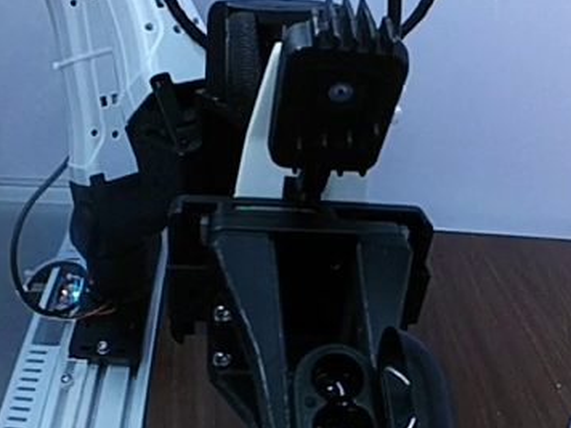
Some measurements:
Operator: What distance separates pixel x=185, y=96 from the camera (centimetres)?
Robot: 32.8 centimetres or so.
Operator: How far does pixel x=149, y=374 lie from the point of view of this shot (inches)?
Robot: I'd say 18.5 inches.
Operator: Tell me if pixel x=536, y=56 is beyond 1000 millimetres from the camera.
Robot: No.
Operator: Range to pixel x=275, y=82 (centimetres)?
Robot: It's about 16.1 centimetres away.
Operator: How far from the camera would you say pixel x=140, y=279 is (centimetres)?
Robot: Close to 51.3 centimetres.
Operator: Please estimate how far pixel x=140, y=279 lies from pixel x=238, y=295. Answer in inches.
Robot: Approximately 14.6 inches.
